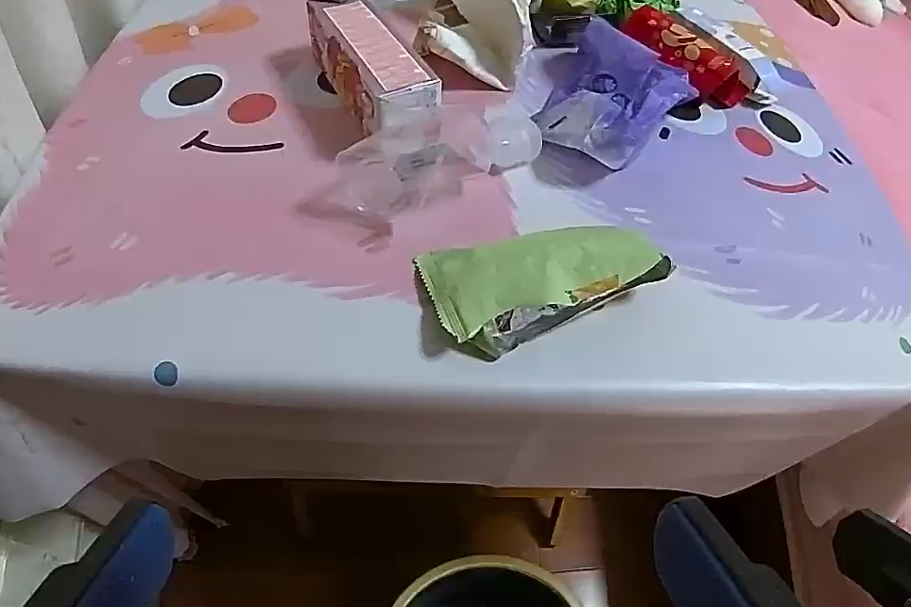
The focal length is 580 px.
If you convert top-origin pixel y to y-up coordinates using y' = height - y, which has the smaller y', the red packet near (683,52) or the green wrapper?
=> The green wrapper
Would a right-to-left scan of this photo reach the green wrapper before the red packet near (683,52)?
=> No
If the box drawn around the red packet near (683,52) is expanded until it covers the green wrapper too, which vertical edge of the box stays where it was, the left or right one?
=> Right
